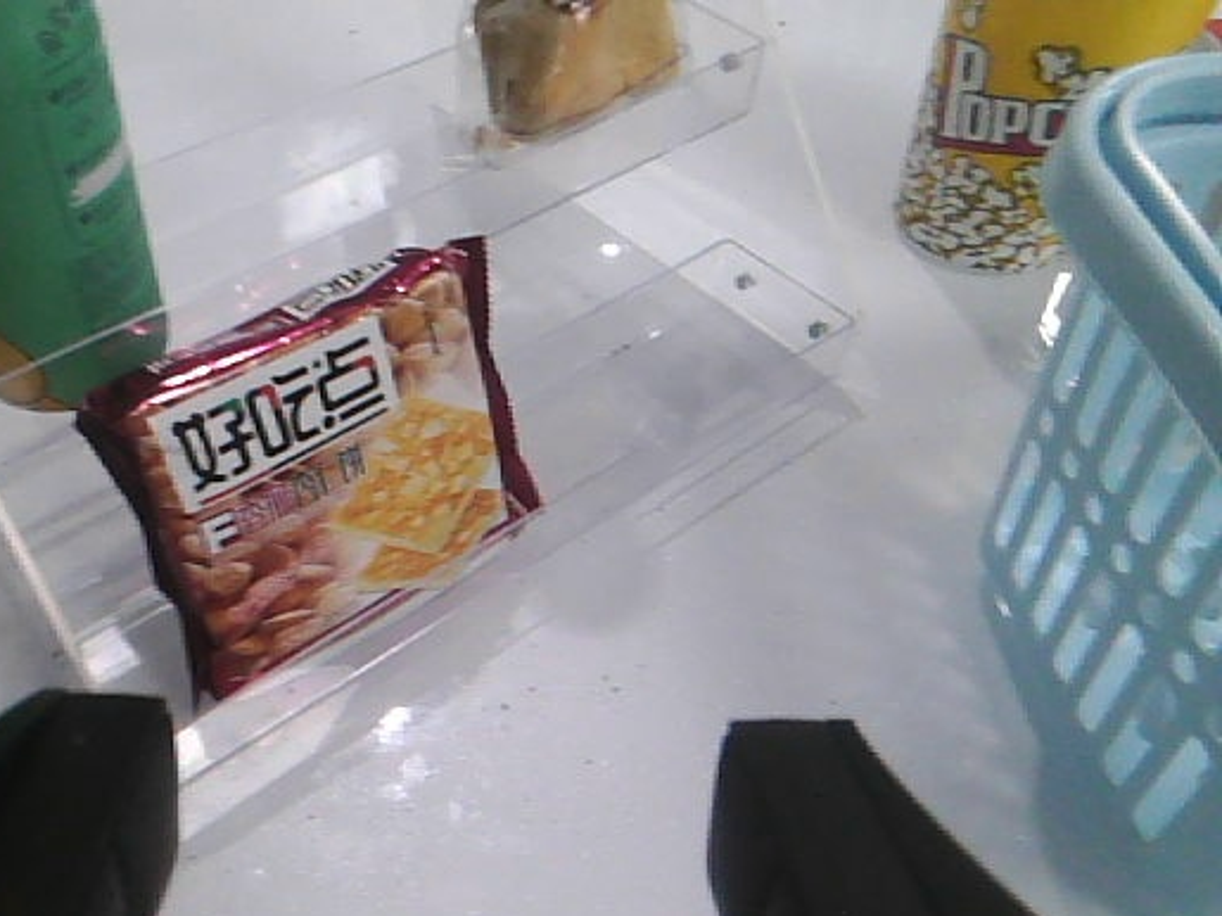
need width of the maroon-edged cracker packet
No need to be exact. 5 inches.
